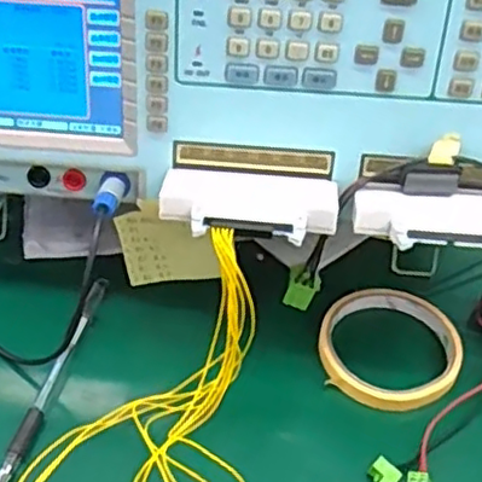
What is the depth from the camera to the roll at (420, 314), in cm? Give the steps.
Edge pixels: (317, 350), (464, 350)
True size across the view ≈ 9.3 cm
Size in pixels = 464 - 317 = 147 px
Focal length ≈ 750 px
Depth = focal length * true size / size in pixels = 750 * 9.3 / 147 = 47.4 cm
